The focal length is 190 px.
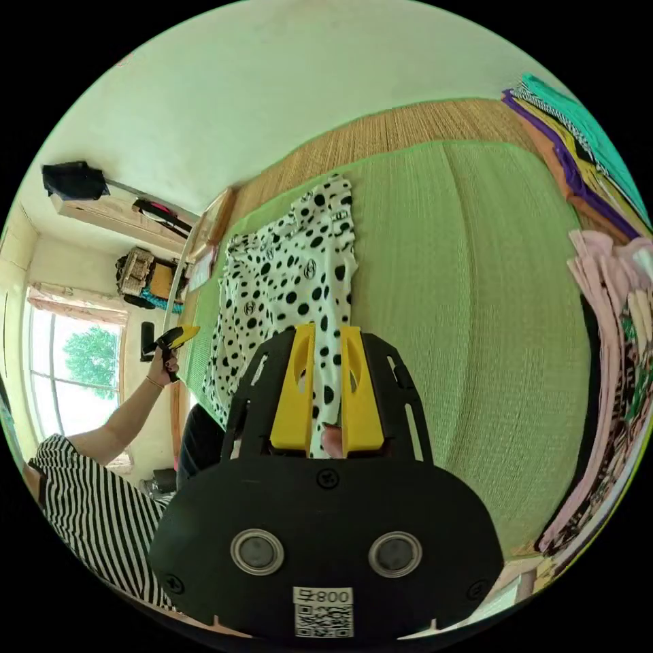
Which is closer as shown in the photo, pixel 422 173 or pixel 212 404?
pixel 422 173

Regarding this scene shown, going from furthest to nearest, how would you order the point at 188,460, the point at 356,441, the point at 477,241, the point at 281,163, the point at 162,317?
the point at 162,317, the point at 281,163, the point at 188,460, the point at 477,241, the point at 356,441

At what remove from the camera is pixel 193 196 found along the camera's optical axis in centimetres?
80.7

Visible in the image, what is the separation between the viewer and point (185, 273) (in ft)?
6.671

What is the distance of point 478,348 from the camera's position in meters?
0.193

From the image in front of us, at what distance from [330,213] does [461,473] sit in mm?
502

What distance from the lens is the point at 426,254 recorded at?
248 millimetres

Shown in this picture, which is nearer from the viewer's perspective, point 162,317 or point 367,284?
point 367,284

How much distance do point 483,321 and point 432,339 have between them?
72 mm

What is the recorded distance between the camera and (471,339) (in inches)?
7.85

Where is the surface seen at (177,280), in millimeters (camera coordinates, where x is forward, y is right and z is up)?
(912, -929, 306)

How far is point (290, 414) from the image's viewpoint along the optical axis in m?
0.068

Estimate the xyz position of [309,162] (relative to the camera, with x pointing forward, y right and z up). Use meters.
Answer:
(0.466, -0.064, 0.541)

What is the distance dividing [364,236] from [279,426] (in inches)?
13.32

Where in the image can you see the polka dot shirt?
(286,272)

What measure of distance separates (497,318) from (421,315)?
104 mm

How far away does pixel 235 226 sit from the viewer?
26.96 inches

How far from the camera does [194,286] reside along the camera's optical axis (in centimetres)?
85.4
